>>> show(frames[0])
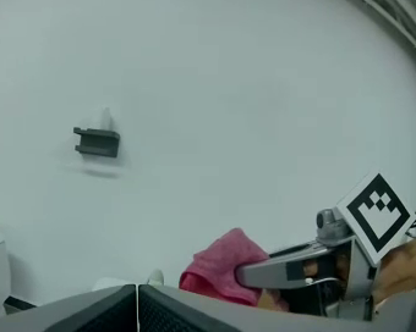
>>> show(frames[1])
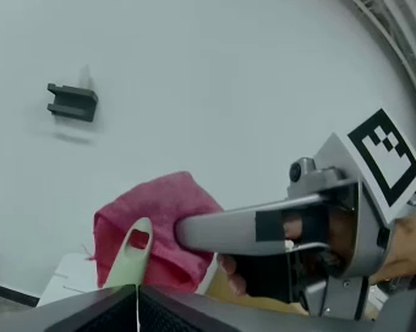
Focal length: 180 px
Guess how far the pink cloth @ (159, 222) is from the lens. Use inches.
I'd estimate 5.2 inches.
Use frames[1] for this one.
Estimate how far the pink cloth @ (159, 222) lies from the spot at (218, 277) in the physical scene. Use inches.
~31.5 inches
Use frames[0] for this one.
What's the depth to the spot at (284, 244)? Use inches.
About 33.9 inches from the camera.
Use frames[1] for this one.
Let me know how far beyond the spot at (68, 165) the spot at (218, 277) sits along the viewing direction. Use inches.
9.8 inches.
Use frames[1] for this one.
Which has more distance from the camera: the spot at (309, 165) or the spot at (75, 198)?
The spot at (75, 198) is further.
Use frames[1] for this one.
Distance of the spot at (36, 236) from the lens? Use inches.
Around 19.1 inches.
